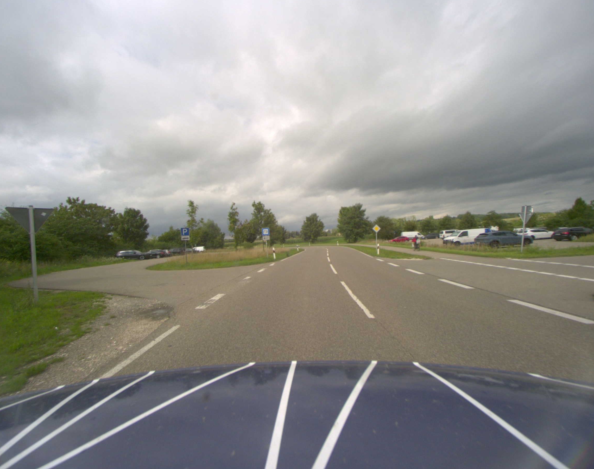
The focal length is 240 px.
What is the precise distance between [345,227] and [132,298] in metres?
61.3

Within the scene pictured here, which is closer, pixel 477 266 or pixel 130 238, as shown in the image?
pixel 477 266

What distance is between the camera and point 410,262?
637 inches

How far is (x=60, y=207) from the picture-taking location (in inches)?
1410

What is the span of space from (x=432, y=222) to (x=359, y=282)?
2558 inches

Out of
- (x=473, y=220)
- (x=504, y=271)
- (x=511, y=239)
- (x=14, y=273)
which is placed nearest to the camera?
(x=504, y=271)

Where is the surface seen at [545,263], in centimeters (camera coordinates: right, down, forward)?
(1273, 152, 1224)

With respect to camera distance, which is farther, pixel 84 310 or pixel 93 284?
pixel 93 284

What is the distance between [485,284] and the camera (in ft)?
26.5

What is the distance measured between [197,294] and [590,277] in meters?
13.8

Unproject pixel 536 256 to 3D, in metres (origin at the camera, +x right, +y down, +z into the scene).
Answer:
(14.72, 1.38, 14.66)

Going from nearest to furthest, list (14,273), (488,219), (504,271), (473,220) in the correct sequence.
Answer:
1. (504,271)
2. (14,273)
3. (488,219)
4. (473,220)

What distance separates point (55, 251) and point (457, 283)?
3319cm

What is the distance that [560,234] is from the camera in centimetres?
2599

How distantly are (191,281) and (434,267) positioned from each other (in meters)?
12.2

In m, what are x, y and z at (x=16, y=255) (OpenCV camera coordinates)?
(-23.63, 1.75, 19.70)

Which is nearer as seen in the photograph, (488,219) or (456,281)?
(456,281)

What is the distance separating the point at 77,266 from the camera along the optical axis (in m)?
22.6

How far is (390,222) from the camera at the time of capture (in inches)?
2964

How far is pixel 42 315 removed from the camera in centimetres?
586

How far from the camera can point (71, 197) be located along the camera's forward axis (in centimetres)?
3579

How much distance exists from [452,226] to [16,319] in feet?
242

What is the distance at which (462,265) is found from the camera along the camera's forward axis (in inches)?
512
